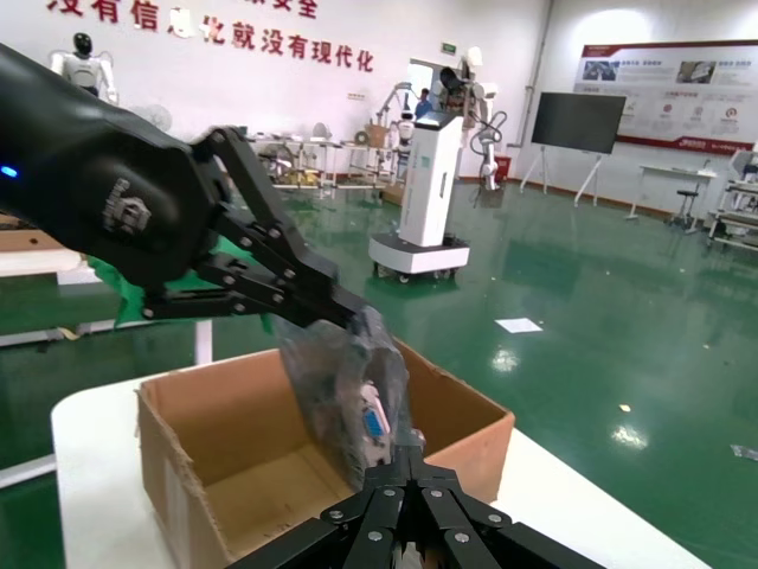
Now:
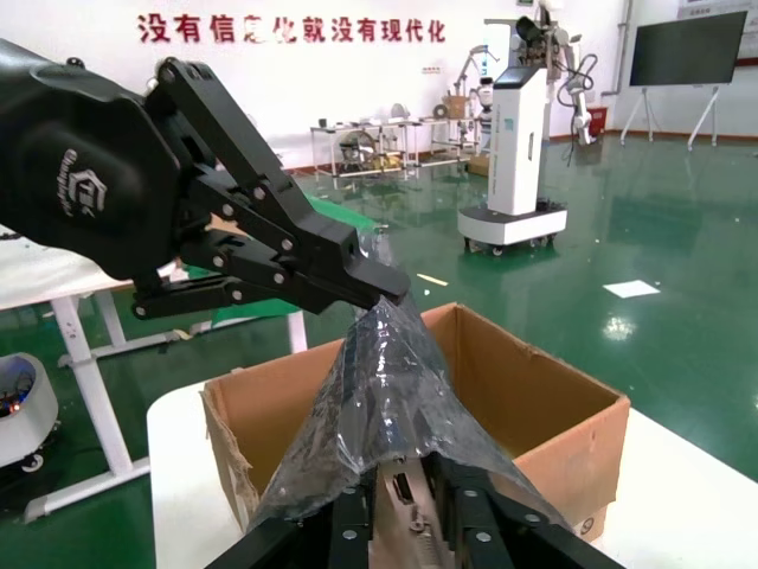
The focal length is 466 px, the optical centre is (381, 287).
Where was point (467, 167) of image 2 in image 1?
[381, 194]
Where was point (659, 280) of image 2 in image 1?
[542, 319]
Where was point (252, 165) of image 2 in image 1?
[272, 211]
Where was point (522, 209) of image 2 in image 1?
[430, 241]
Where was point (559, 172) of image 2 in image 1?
[465, 211]
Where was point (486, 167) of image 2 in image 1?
[399, 197]
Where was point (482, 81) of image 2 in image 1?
[403, 115]
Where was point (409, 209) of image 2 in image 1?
[321, 227]
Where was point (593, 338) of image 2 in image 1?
[483, 367]
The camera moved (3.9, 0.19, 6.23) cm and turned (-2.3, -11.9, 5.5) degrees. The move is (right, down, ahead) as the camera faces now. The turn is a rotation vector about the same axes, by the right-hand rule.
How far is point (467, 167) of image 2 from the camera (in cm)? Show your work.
Match in image 1: (381, 194)
Lens distortion: small
With the camera's turn undone = (381, 194) rotated by (2.3, 11.9, -5.5) degrees = (469, 168)
Shift in x = 469 - 467 = 2 px, too small to triangulate
Depth ≈ 584.0 cm
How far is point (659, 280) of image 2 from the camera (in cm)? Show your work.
Match in image 1: (542, 319)
Lens distortion: small
With the camera's turn undone = (542, 319) rotated by (2.3, 11.9, -5.5) degrees = (662, 280)
Shift in x = 662 - 659 = 3 px, too small to triangulate
Depth ≈ 265.4 cm
